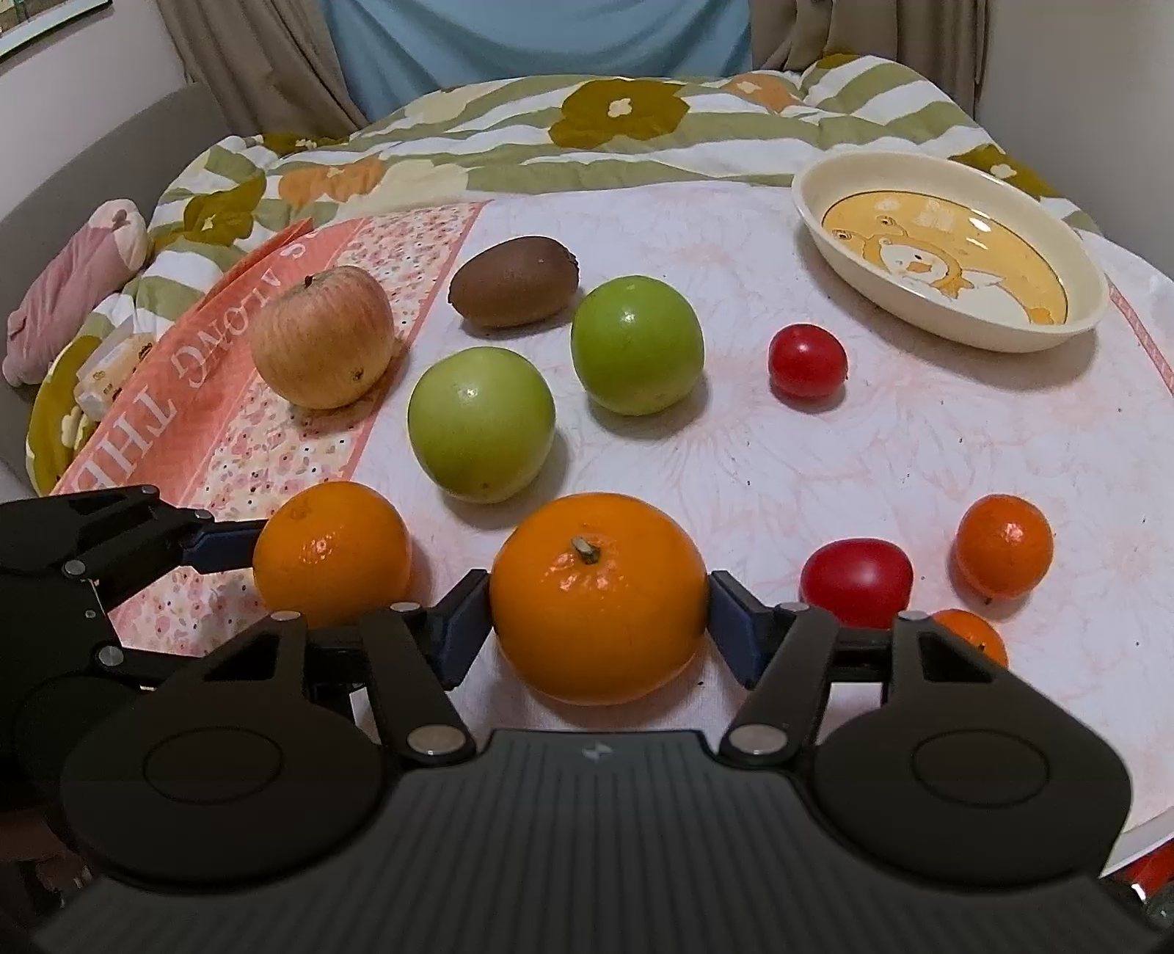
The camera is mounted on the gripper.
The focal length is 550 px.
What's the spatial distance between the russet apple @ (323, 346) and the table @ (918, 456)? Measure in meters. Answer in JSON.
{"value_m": 0.254}

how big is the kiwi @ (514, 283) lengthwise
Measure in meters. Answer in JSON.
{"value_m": 0.067}

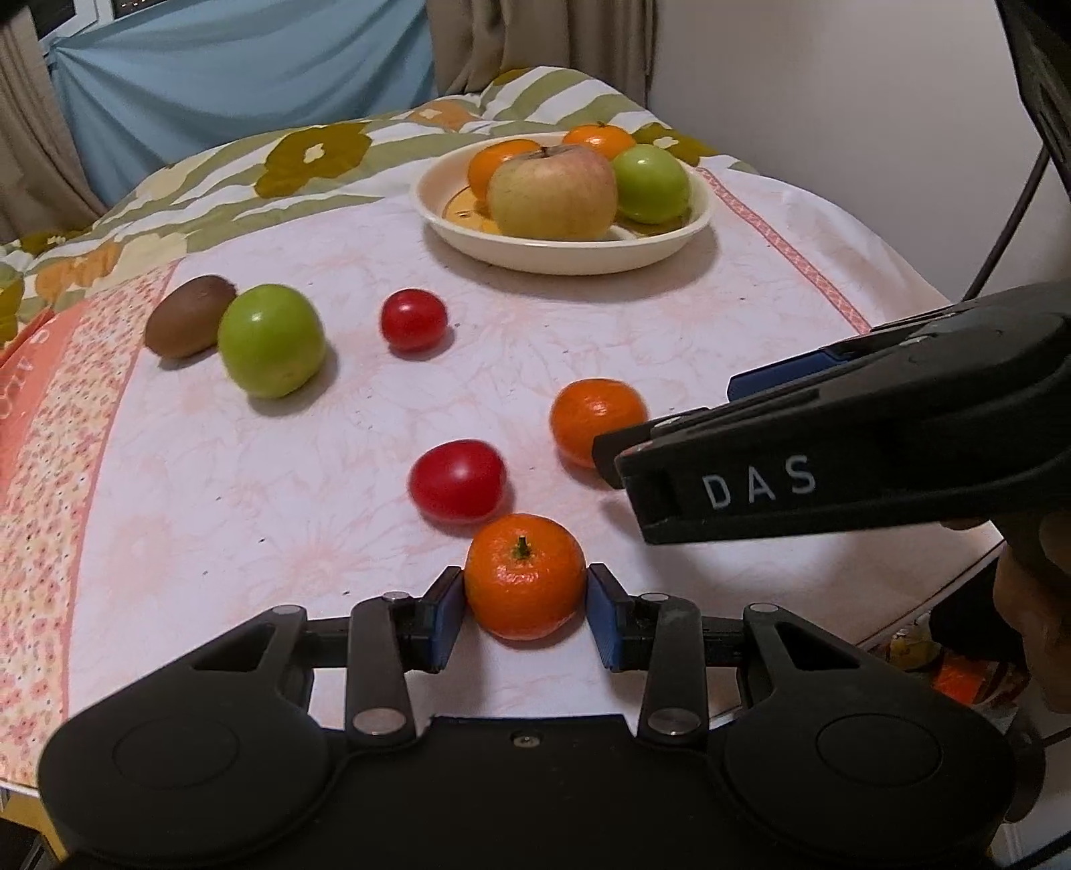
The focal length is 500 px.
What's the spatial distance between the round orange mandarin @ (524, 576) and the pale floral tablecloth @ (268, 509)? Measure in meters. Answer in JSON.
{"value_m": 0.119}

